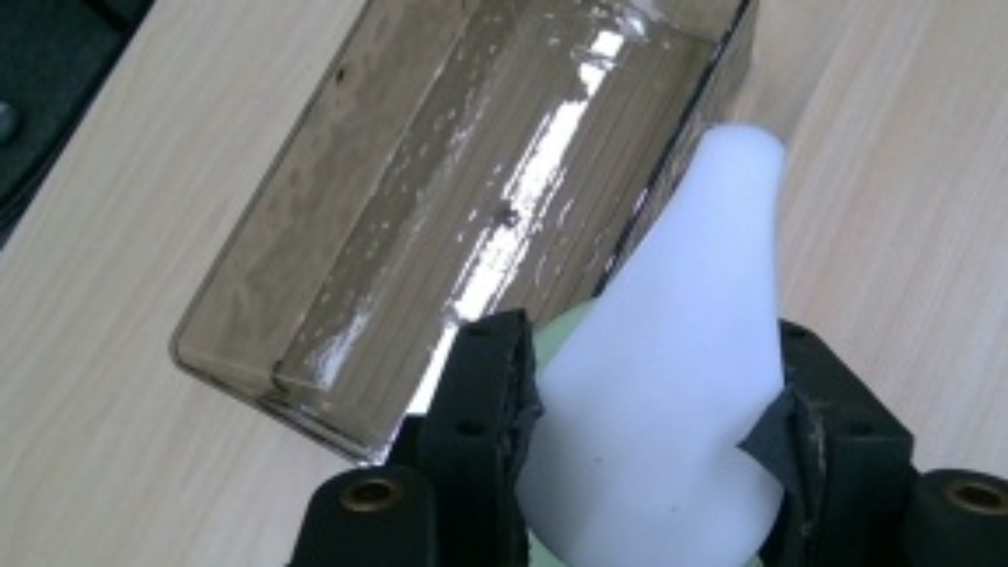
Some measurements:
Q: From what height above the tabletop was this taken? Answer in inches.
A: ~13.9 inches
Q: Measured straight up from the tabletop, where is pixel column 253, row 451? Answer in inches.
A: ~0.0 inches
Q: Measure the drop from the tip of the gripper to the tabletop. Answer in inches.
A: ~9.4 inches
